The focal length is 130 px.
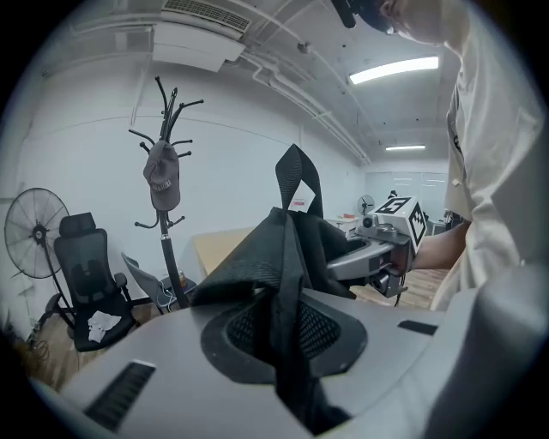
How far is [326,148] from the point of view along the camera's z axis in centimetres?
292.1

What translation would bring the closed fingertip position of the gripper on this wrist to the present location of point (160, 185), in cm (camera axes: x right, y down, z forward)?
(-43.1, -18.2, 26.4)

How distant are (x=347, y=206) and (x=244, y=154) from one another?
12.383 feet

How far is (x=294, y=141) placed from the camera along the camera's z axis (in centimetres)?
223.9

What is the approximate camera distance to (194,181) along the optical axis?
1331mm

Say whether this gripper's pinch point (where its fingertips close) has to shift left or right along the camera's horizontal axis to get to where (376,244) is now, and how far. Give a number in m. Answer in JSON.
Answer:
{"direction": "right", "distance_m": 0.142}

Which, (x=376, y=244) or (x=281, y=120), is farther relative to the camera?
(x=281, y=120)

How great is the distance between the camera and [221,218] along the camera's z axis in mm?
1607

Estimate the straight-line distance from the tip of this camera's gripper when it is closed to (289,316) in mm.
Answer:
33

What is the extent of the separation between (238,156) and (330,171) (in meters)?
2.50

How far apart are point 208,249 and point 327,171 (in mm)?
3144

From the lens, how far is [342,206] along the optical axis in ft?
12.38

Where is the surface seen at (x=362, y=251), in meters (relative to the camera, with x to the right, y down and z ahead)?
(0.120, 0.043, 0.157)

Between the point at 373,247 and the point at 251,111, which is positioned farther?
the point at 251,111

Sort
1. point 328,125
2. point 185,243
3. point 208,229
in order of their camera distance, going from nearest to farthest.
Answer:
point 185,243
point 208,229
point 328,125

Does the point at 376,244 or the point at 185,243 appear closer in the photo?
the point at 376,244

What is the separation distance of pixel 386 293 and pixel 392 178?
5765mm

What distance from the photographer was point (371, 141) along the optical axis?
3501 mm

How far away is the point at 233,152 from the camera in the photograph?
62.23 inches

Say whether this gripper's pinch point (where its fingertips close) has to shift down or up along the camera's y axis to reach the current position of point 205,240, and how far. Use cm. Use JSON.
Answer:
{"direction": "down", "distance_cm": 15.9}

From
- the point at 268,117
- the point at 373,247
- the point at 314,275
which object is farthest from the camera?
the point at 268,117

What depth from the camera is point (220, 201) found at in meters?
1.57

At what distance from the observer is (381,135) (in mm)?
2734

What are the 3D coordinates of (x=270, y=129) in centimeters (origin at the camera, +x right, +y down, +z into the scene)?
(-8.5, -152.0, 187.6)

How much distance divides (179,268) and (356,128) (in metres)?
5.18

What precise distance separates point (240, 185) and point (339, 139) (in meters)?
2.87

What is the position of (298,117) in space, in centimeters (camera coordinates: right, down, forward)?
(45.4, -211.5, 219.7)
